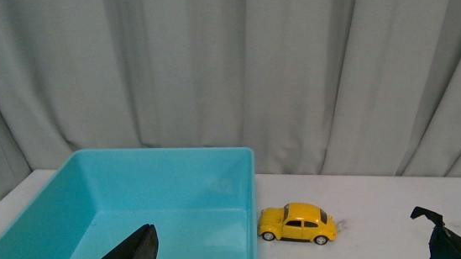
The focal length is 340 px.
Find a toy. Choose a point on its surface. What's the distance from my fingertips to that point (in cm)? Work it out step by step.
Where the fingertips would meet: at (286, 226), depth ≈ 10.2 cm
Toy: at (296, 222), depth ≈ 43.1 cm
Ahead = object depth - fingertip depth = 43.1 - 10.2 = 32.9 cm
Right of the fingertips ≈ 4.3 cm
Down from the fingertips ≈ 6.4 cm
Straight-line distance = √(ahead² + right² + down²) = √(32.9² + 4.3² + 6.4²) = 33.8 cm
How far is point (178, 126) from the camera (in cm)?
51.4
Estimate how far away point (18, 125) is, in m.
0.524
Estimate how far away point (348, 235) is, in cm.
45.8
